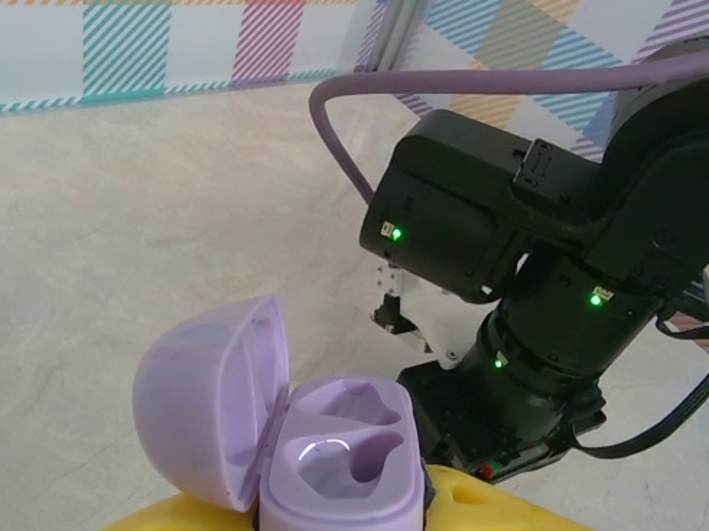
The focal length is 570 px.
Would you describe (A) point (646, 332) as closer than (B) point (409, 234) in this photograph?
No

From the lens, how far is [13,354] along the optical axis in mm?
329

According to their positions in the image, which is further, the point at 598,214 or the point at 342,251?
the point at 342,251

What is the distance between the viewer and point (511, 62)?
72.0cm

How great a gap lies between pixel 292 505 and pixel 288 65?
719 millimetres

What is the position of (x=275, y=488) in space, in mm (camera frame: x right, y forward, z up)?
(-9, 66, -26)

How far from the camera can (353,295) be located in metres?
0.464

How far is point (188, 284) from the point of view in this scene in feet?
1.354

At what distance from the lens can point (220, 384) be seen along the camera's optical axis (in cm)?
6.5

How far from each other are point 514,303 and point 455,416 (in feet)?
0.224

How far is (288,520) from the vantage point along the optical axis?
2.45 inches

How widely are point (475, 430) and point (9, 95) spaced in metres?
0.490

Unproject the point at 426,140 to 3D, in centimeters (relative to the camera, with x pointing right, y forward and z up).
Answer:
(2.9, 23.2, 5.0)

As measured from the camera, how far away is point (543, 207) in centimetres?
21.9

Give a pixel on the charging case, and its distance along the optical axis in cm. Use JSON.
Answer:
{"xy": [334, 504], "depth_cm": 6.3}

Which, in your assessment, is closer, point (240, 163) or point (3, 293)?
point (3, 293)

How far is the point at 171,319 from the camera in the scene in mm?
385

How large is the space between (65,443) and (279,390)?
0.884 ft
